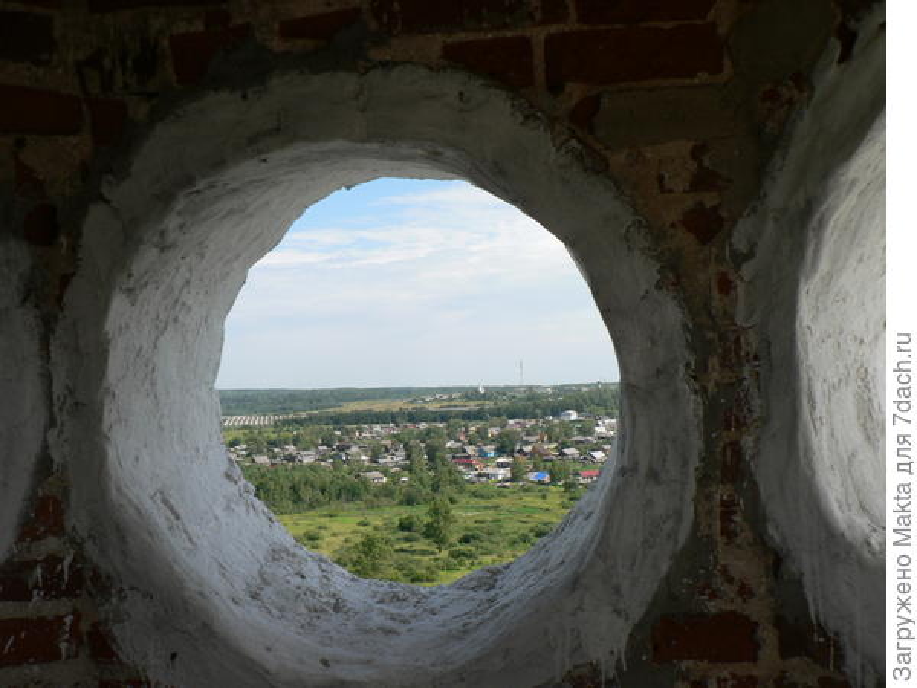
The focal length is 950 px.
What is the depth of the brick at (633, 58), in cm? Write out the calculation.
Edge pixels: (545, 60), (723, 50)
Real span ≈ 27.4 cm
Span in the image = √((723 - 545)² + (60 - 50)²) = 178 px
Distance = focal length · real span / span in the image = 950 · 27.4 / 178 = 146.2 cm
